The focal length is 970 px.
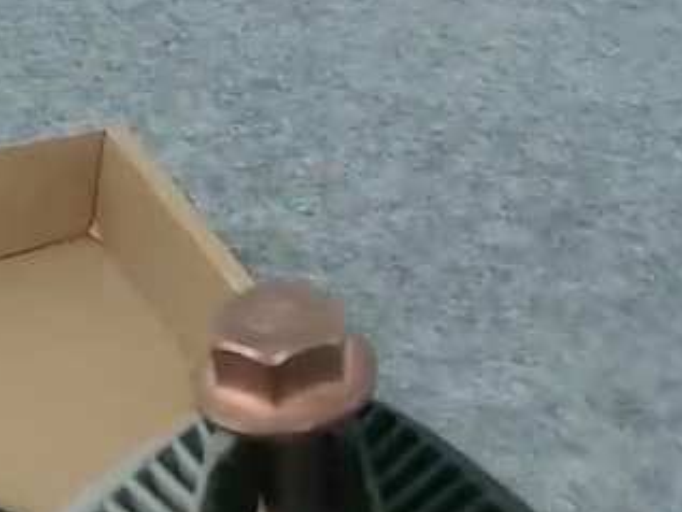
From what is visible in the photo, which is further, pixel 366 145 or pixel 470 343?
pixel 366 145

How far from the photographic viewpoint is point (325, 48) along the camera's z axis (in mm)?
416

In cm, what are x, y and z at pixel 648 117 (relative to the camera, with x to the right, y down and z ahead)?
(13.5, -6.1, 42.6)

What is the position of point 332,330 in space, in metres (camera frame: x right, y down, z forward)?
(-0.001, 0.008, 0.106)

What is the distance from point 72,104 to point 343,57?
0.118m

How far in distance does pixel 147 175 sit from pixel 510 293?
0.419 feet

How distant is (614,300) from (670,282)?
27mm

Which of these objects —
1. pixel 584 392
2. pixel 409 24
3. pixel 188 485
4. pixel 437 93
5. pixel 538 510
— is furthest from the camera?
pixel 409 24

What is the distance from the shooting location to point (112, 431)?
9.93 inches

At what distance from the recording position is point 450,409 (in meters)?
0.281

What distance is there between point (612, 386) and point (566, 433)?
0.029 metres

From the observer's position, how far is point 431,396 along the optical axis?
0.283m

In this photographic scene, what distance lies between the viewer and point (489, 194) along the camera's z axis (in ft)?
1.191

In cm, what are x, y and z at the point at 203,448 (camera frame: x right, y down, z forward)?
(-1.6, 2.2, 11.0)

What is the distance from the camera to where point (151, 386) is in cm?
26.6

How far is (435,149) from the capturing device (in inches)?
14.86

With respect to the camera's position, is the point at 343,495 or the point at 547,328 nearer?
the point at 343,495

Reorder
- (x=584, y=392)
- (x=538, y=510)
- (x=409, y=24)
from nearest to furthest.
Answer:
(x=538, y=510) < (x=584, y=392) < (x=409, y=24)

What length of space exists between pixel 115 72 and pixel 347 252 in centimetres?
12.2

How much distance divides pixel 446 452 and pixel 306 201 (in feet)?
0.780

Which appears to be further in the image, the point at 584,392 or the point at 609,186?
the point at 609,186

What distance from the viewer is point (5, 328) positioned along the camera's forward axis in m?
0.270

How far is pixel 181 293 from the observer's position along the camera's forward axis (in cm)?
26.7
